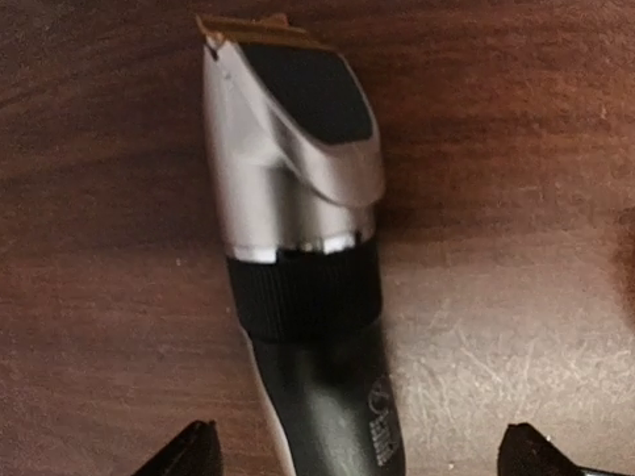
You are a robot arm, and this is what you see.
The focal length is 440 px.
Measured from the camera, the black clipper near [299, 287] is 0.10 m away.
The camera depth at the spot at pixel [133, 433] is 0.17 m.
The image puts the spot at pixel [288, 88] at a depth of 0.09 m.
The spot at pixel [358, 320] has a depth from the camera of 0.10 m.
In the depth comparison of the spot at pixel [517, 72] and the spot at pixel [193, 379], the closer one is the spot at pixel [517, 72].
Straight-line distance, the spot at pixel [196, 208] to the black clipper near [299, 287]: 0.06 m.
